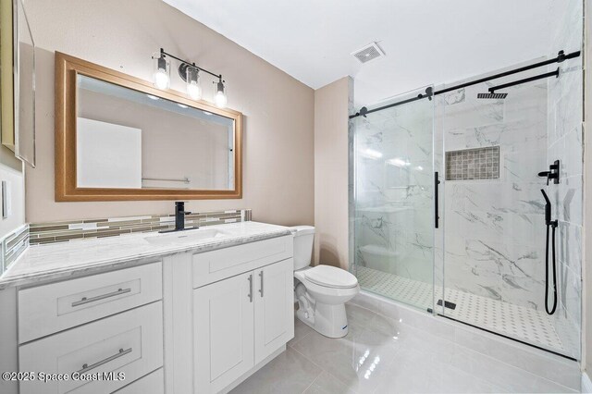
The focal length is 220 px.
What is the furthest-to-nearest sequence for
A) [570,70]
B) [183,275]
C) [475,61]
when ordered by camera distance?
[475,61] > [570,70] > [183,275]

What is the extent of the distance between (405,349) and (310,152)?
6.63 ft

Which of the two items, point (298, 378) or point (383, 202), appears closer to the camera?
point (298, 378)

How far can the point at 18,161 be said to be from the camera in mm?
960

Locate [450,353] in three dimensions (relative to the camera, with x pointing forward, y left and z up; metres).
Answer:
(1.59, -1.13, -1.15)

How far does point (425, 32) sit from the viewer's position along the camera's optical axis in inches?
67.0

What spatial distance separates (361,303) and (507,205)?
1.77 m

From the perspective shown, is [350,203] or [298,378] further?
[350,203]

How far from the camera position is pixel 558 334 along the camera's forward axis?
1644mm

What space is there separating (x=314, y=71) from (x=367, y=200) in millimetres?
1488

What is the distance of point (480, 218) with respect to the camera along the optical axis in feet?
7.64

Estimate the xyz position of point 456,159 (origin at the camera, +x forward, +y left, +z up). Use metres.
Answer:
(2.48, -1.83, 0.43)

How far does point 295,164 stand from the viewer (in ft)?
7.83

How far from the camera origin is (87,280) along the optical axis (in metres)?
0.77

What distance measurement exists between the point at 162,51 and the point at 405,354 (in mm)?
2675

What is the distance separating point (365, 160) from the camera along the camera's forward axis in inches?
96.4

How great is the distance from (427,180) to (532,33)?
131 cm

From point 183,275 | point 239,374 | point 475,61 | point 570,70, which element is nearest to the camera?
point 183,275

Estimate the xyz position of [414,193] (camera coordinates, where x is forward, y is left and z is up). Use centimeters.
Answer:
(221, -121, 3)

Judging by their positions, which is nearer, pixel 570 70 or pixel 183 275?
pixel 183 275

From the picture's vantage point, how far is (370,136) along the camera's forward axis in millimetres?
2422

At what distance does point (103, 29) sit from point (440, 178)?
2751mm

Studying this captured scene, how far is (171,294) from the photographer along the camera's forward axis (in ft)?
3.18
